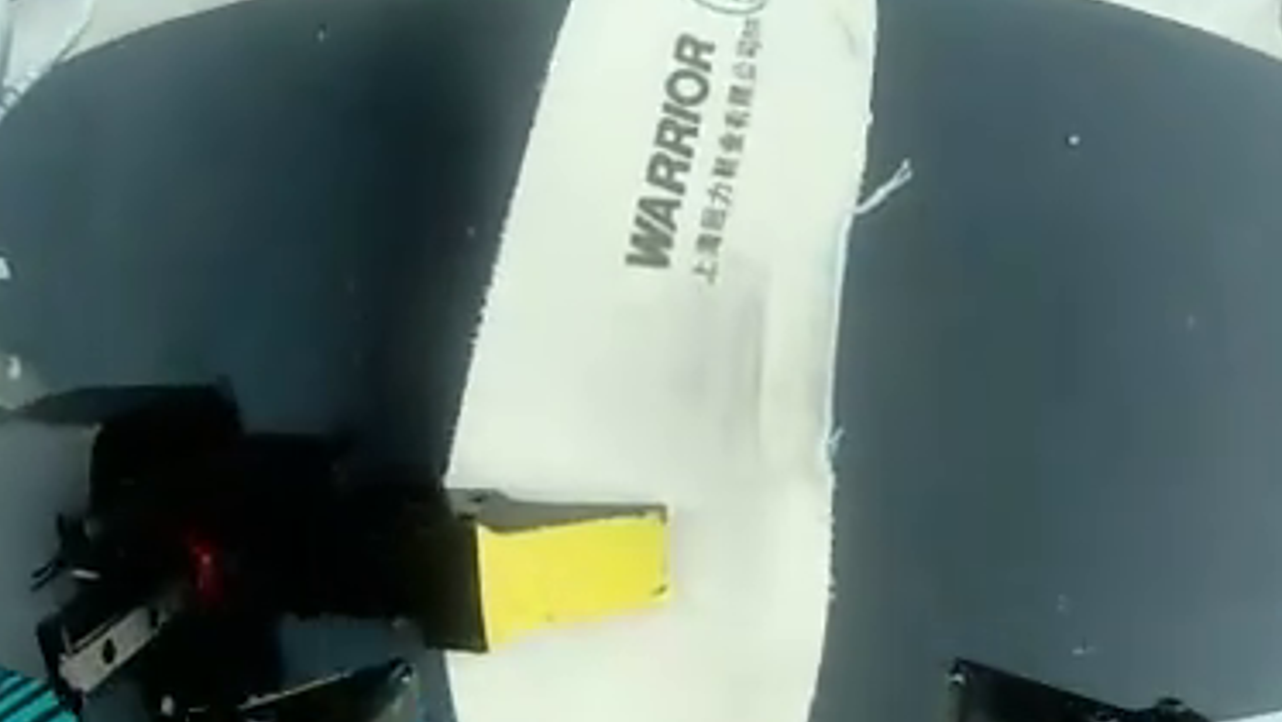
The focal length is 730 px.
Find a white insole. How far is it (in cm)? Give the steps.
Pixel: (661, 318)
Opposite edges: (472, 376), (828, 407)
Size in the image = sqrt((828 - 472)^2 + (407 - 376)^2) = 357 px
True size ≈ 7.0 cm
Distance = focal length * true size / size in the image = 730 * 7.0 / 357 = 14.3 cm
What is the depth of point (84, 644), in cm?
8.3
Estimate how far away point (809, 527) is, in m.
0.145
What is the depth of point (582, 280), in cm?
13.9
